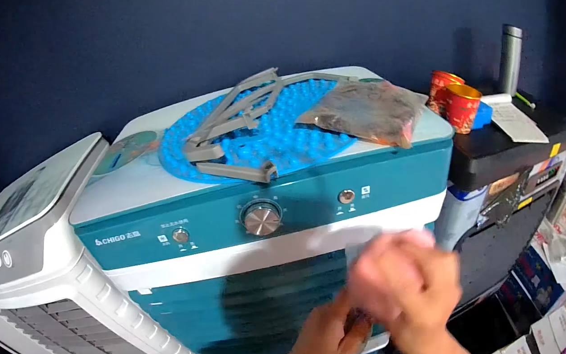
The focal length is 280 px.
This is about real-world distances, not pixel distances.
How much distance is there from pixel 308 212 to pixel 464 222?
354 millimetres

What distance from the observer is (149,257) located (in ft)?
1.16

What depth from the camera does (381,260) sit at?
0.655 feet

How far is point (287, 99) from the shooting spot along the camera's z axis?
47.2 cm

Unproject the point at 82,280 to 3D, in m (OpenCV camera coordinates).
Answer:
(-0.383, 0.180, 0.395)

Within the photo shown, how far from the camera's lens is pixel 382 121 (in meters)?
0.31

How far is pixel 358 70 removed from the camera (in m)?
0.56

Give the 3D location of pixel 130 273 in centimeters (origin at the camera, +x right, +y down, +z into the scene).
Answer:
(-25.8, 15.3, 39.2)

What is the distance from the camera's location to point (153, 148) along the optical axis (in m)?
0.43

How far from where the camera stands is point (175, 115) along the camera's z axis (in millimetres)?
521

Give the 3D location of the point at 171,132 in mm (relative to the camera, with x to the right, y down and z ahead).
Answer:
(-192, -80, 448)

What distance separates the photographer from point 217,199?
31.6cm

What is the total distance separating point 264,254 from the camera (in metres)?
0.38
